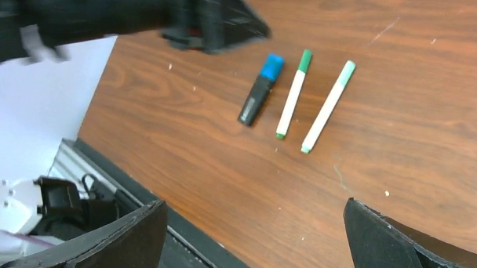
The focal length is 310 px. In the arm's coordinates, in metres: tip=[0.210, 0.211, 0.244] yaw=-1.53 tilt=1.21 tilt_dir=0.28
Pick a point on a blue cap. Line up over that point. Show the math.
Blue cap: at (272, 67)
Going straight down, the gripper lands at: (368, 232)
Error right in the image: about -0.101 m
Error up in the image: about 0.225 m
Image right, in the arm's axes = (cos(yaw), sin(yaw)) = (cos(-1.53), sin(-1.53)) = (0.041, -0.999)
Image up, in the arm's axes = (-sin(yaw), cos(yaw)) = (0.999, 0.041)
Move = error right * image right + error up * image up = -0.101 * (0.041, -0.999) + 0.225 * (0.999, 0.041) = (0.221, 0.110) m
New position = tip + move = (0.210, 0.211) + (0.221, 0.110) = (0.431, 0.321) m
Distance to move = sqrt(0.221^2 + 0.110^2) = 0.247 m
Lined up before moving (within 0.02 m)? 0.247 >= 0.02, so no
